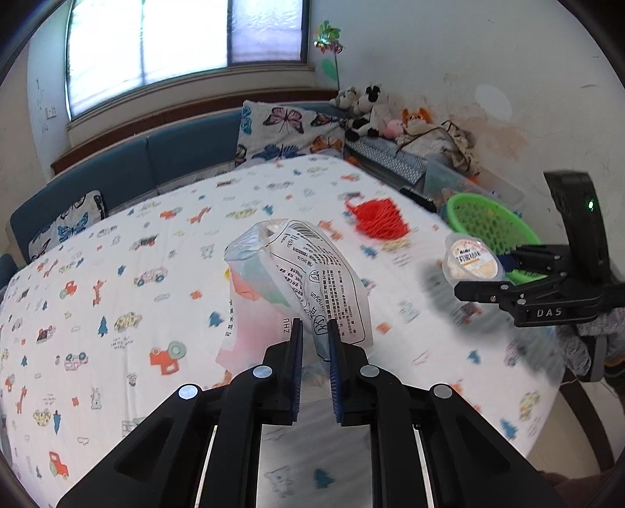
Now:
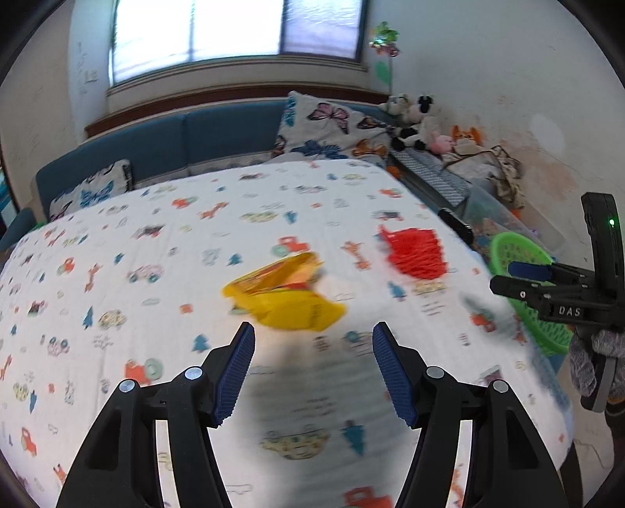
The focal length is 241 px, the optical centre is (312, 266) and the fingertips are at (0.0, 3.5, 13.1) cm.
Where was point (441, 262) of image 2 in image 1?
[402, 223]
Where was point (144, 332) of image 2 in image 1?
[161, 323]
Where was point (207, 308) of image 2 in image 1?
[214, 290]
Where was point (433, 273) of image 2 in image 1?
[396, 232]
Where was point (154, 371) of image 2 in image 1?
[178, 351]
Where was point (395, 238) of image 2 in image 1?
[359, 210]
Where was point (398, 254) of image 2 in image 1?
[364, 222]
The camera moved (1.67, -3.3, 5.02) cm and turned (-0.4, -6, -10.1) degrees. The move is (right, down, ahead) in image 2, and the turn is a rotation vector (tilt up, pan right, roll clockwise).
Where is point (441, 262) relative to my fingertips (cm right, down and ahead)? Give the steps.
Same point in image 1: (402, 223)
Lens distortion: too large to triangulate
Depth ~ 25.6 cm
Right of the camera ~ 15.3 cm
Down from the camera ~ -0.4 cm
Offset = (right, down, depth) - fingertips = (15.3, -0.4, 25.6) - (0.0, 3.5, 13.1) = (15.3, -3.9, 12.5) cm
Is that point where the fingertips would close? no
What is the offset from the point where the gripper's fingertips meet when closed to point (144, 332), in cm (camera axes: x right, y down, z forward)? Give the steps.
Same point in image 1: (161, 323)
Lens distortion: too large to triangulate
Depth ~ 19.1 cm
Right of the camera ~ -16.7 cm
Down from the camera ~ 6.6 cm
Offset = (right, down, depth) - fingertips = (-16.7, 6.6, 19.1) - (0.0, 3.5, 13.1) = (-16.7, 3.1, 6.0) cm
Is that point where the fingertips would close? no
